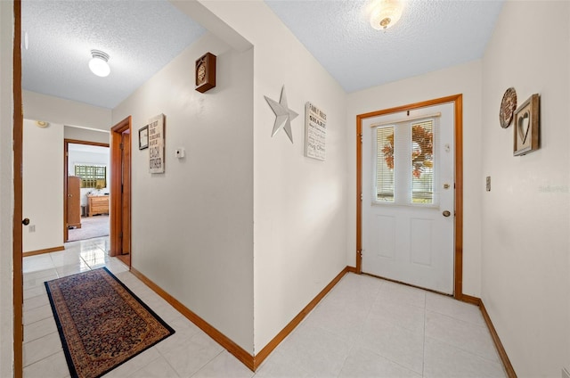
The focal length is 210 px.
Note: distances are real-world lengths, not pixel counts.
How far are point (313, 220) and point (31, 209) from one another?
15.5 ft

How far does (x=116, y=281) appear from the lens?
2557mm

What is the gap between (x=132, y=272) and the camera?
276 cm

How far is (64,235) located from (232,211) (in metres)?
4.71

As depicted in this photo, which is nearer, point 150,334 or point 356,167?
point 150,334

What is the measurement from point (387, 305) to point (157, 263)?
2.43m

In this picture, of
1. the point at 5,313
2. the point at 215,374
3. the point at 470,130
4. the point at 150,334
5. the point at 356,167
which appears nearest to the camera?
the point at 5,313

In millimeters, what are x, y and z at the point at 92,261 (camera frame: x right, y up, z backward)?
(-2951, -1111, -3227)

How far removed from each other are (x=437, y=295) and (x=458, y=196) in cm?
107

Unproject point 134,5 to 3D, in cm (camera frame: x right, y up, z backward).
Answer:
(-107, 130, -150)

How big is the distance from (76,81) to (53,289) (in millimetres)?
2469

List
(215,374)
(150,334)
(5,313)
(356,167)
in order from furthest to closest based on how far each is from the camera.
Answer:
(356,167) → (150,334) → (215,374) → (5,313)

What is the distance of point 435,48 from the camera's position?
192 centimetres

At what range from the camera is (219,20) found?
119cm

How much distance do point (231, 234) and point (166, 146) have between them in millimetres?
1298

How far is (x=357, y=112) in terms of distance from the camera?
9.07 ft

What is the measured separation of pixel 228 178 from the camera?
1.52 m

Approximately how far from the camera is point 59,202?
3.76 meters

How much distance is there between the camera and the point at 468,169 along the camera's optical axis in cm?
213

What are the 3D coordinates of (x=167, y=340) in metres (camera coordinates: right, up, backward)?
(-0.90, -1.15, -1.61)

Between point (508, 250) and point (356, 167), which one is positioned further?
point (356, 167)

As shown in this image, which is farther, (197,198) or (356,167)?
(356,167)

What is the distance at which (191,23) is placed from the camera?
166 centimetres
